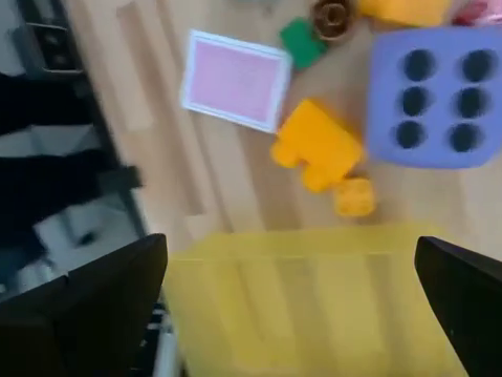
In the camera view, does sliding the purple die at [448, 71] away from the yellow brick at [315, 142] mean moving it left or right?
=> right
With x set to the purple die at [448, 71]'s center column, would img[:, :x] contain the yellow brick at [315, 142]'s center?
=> yes
